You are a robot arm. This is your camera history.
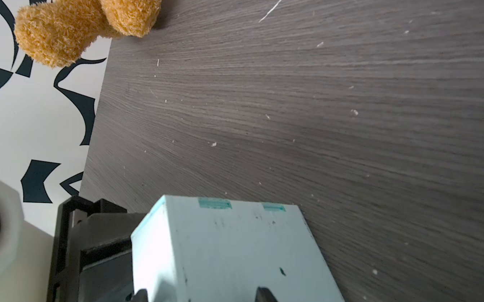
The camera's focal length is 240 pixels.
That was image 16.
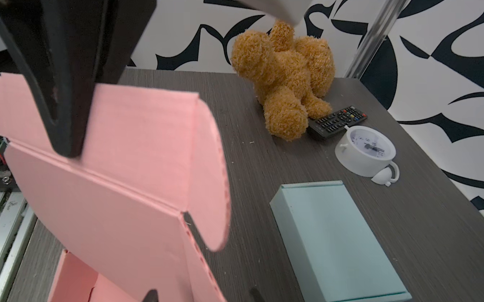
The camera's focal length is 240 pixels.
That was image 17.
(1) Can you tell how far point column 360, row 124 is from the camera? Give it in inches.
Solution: about 23.8 inches
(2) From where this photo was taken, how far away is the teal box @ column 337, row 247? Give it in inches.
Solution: about 12.5 inches
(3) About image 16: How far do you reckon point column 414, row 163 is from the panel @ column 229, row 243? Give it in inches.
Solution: about 3.9 inches
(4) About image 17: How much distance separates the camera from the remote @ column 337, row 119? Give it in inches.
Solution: about 21.9 inches
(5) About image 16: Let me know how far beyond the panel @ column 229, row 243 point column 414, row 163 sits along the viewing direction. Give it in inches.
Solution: about 1.1 inches
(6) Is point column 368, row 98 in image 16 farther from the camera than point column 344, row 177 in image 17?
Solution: no
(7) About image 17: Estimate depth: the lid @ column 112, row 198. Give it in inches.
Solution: about 3.7 inches
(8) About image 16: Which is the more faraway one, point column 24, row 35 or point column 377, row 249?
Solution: point column 24, row 35
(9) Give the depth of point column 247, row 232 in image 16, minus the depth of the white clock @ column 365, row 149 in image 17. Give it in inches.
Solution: -14.6 inches
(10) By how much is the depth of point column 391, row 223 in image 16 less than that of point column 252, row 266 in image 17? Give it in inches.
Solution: 7.0 inches
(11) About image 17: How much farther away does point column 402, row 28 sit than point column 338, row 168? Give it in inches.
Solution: about 8.3 inches
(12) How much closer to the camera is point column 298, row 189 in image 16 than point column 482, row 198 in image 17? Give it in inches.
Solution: 13.8 inches
